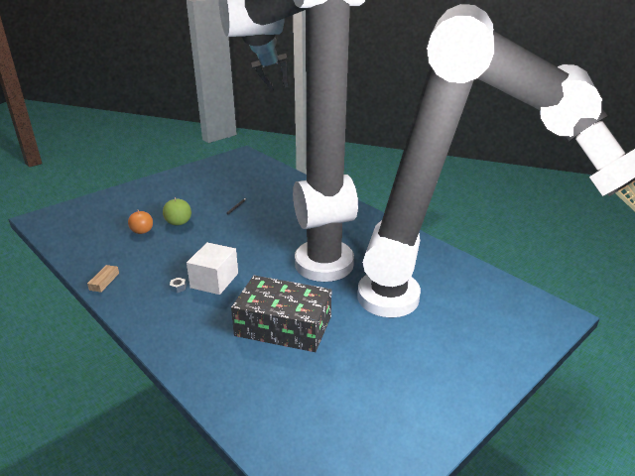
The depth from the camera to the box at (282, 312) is 1.09 metres.
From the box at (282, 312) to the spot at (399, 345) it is 0.25 metres.
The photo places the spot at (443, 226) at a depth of 2.84 metres.
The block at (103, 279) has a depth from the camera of 1.28 metres.
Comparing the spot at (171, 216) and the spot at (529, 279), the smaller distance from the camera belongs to the spot at (171, 216).
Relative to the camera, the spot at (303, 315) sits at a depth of 1.08 metres.
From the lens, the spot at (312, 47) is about 1.05 metres away.
